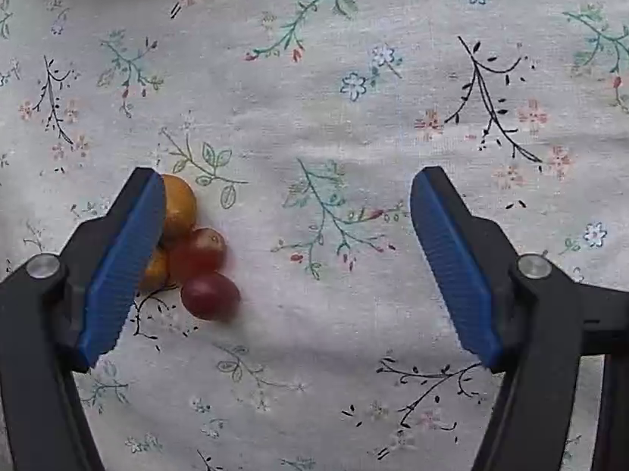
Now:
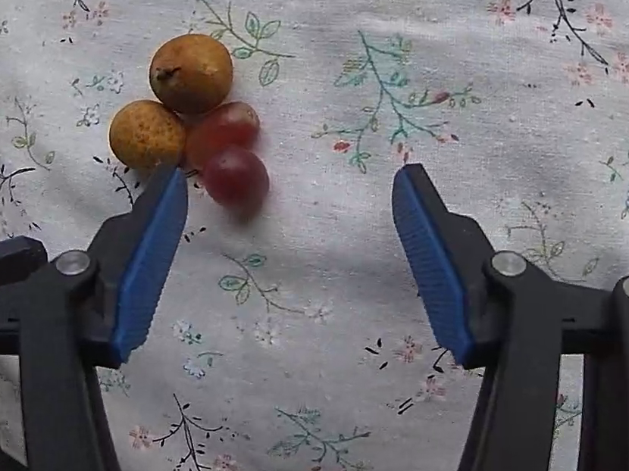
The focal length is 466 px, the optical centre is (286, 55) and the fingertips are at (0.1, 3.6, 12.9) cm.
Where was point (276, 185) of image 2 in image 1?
[246, 293]
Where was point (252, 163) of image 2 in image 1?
[219, 286]
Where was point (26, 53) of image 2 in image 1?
[27, 183]
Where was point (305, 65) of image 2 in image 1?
[257, 189]
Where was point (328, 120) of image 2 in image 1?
[282, 237]
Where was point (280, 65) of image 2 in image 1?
[237, 190]
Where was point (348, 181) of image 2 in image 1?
[305, 286]
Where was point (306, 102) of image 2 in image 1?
[262, 221]
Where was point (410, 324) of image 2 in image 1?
[374, 393]
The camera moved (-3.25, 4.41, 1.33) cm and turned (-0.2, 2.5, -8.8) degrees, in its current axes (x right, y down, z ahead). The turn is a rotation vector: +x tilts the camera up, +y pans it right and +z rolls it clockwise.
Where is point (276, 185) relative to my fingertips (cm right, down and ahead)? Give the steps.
Same point in image 1: (246, 293)
Lens distortion: too large to triangulate
Estimated depth: about 14.8 cm
Right of the camera = (x - centre x) * depth / focal length = (276 - 286) * 14.8 / 466 = -0.3 cm
Down from the camera = (y - centre y) * depth / focal length = (185 - 55) * 14.8 / 466 = 4.1 cm
Offset = (right, down, depth) - fingertips = (-0.3, 4.1, 14.8) - (0.1, 3.6, 12.9) = (-0.4, 0.5, 1.9) cm
If I closed now, would that point be between the fingertips? no
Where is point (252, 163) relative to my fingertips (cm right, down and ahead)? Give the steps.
Same point in image 1: (219, 286)
Lens distortion: too large to triangulate
Estimated depth: about 13.4 cm
Right of the camera = (x - centre x) * depth / focal length = (252 - 286) * 13.4 / 466 = -1.0 cm
Down from the camera = (y - centre y) * depth / focal length = (163 - 55) * 13.4 / 466 = 3.1 cm
Offset = (right, down, depth) - fingertips = (-1.0, 3.1, 13.4) - (0.1, 3.6, 12.9) = (-1.1, -0.5, 0.5) cm
If I closed now, would that point be between the fingertips? maybe
